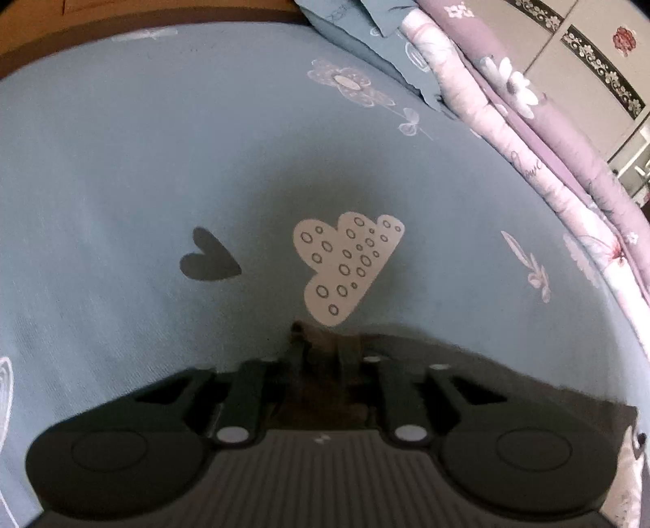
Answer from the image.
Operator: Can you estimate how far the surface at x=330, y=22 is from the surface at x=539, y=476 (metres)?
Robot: About 0.772 metres.
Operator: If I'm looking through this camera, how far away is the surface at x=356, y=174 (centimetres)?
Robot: It's 28.6 centimetres away.
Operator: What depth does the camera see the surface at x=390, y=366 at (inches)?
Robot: Somewhere near 3.8 inches.
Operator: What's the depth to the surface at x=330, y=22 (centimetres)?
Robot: 51.3 centimetres or so.
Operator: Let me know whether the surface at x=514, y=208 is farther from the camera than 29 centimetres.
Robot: yes
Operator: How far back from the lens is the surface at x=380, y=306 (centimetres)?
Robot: That's 21.1 centimetres.
